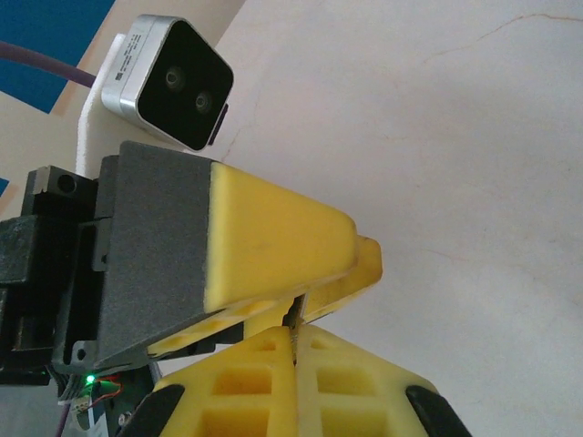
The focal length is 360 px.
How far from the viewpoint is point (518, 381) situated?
0.17 m

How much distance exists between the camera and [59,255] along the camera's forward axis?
0.10m

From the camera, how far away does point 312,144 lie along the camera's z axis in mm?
321

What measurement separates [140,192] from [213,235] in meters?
0.03

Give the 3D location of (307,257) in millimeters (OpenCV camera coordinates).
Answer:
(4, 9, 84)

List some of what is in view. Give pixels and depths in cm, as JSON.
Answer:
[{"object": "key", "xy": [292, 316], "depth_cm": 9.7}]

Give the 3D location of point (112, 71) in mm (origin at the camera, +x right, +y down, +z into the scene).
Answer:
(-68, -56, 135)

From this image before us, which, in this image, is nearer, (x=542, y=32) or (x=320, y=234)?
(x=320, y=234)

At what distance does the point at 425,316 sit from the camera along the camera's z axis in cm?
20.7

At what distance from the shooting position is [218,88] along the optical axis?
0.518ft

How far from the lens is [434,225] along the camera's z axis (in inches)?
8.79

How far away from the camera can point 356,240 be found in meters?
0.09

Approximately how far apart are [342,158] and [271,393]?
0.25 metres

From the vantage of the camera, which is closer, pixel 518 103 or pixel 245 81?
pixel 518 103

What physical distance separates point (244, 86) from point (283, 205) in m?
0.39

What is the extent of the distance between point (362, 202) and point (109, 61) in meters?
0.18

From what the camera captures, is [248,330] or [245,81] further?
[245,81]

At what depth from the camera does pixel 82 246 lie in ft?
0.35
